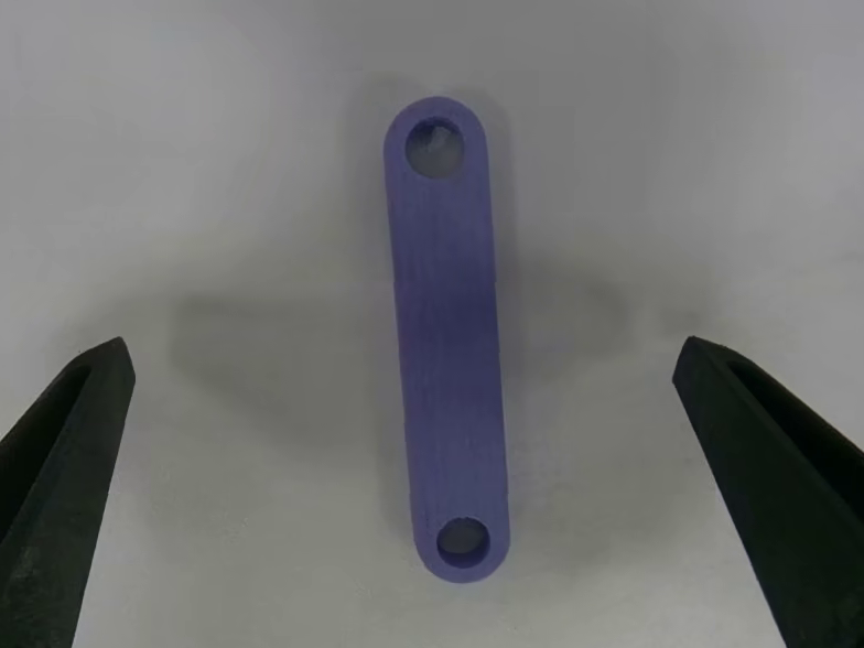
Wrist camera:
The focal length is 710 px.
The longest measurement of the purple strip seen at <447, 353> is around 0.088 meters.
